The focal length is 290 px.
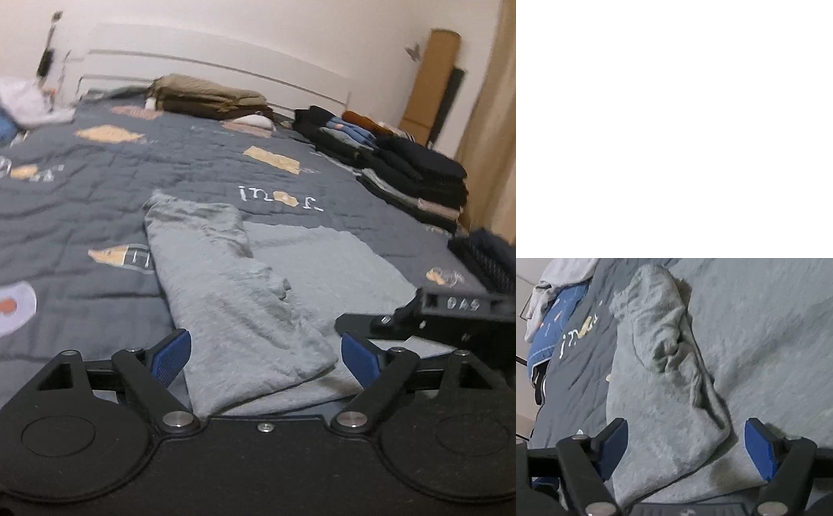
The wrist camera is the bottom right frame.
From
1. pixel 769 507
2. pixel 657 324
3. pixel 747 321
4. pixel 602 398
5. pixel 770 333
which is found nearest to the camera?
pixel 769 507

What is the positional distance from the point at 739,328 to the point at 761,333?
27 mm

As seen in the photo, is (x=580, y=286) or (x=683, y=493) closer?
(x=683, y=493)

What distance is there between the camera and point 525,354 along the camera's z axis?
205.0 centimetres

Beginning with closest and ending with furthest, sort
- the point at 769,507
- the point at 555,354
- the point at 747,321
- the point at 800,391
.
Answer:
the point at 769,507 → the point at 800,391 → the point at 747,321 → the point at 555,354

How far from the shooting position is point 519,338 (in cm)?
206.5

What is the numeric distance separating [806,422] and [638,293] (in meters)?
0.243

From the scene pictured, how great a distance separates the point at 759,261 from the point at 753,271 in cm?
1.0

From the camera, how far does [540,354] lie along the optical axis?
1053 mm

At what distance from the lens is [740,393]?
19.5cm

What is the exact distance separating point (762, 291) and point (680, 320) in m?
0.092

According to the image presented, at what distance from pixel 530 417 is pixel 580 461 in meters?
2.135

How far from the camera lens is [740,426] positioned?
0.606 feet

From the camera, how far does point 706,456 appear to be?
0.637ft

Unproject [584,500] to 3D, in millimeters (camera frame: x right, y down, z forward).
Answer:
(-22, 28, 65)

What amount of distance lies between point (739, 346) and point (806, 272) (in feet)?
0.227

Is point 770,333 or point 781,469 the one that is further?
point 770,333

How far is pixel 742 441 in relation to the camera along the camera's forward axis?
0.583 ft

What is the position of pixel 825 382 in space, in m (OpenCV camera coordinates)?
(0.082, -0.001, 0.144)

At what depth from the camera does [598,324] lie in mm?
604

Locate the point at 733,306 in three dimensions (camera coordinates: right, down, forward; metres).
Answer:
(0.047, -0.064, 0.225)

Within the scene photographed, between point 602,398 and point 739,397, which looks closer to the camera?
point 739,397

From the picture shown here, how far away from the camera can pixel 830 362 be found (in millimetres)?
146
